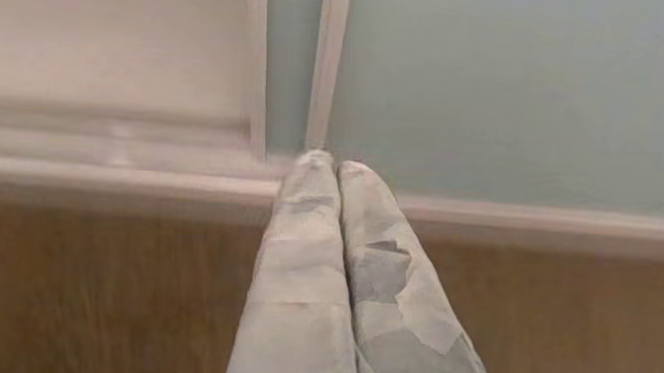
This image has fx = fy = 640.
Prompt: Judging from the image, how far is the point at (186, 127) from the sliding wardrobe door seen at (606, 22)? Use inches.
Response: around 19.1 inches

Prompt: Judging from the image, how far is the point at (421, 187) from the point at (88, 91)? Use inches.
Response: around 17.0 inches

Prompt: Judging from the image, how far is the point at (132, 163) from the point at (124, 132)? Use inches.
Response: around 1.8 inches

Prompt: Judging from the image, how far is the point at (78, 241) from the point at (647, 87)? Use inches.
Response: around 25.3 inches

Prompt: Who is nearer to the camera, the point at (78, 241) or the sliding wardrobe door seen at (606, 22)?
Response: the sliding wardrobe door seen at (606, 22)

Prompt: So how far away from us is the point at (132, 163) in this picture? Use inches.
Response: around 30.1 inches

